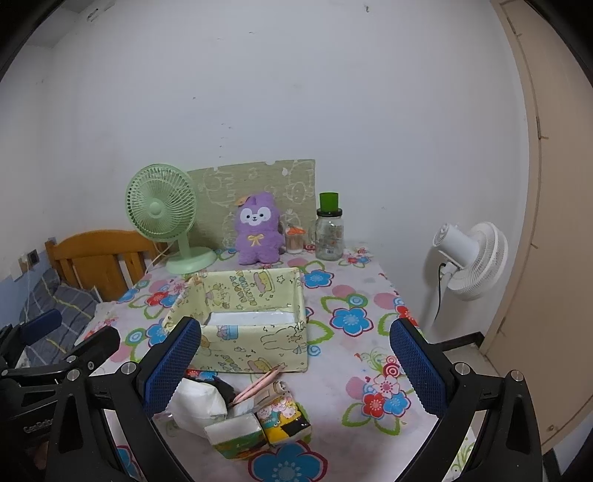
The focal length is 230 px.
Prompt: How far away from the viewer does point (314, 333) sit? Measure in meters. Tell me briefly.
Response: The distance from the camera to point (314, 333) is 0.379 m.

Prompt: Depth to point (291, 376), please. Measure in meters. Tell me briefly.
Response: In camera coordinates, point (291, 376) has a depth of 0.296 m.

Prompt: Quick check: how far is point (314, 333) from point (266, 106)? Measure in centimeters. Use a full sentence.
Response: The actual distance between point (314, 333) and point (266, 106) is close to 64.4 cm.

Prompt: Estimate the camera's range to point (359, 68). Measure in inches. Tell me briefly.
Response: The camera sees point (359, 68) at a depth of 21.1 in.

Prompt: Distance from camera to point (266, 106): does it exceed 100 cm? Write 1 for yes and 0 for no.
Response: 0

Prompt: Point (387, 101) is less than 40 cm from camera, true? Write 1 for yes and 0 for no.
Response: 0

